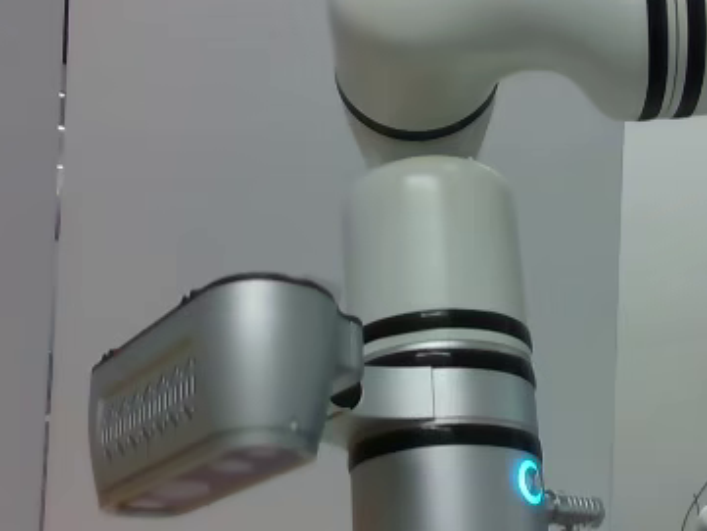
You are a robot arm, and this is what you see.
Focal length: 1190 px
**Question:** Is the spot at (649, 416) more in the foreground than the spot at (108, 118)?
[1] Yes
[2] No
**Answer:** 2

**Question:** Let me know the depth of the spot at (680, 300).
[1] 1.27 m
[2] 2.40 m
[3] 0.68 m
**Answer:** 2

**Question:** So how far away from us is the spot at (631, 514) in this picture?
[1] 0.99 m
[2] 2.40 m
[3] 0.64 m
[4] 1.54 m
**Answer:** 2

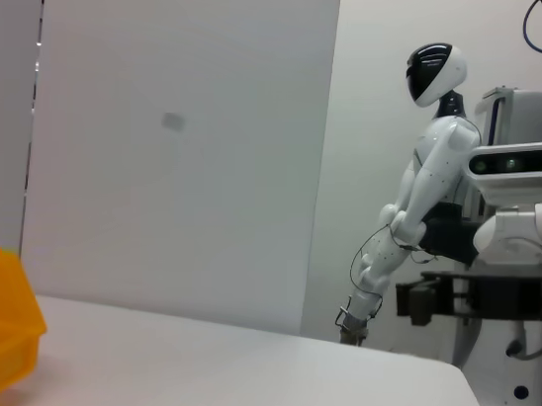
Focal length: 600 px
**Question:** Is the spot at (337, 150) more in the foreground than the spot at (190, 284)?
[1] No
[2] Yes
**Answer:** 1

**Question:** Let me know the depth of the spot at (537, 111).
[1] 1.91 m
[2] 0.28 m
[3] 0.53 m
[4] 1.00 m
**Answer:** 1

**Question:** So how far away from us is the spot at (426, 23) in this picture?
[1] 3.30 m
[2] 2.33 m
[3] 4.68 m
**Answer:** 2

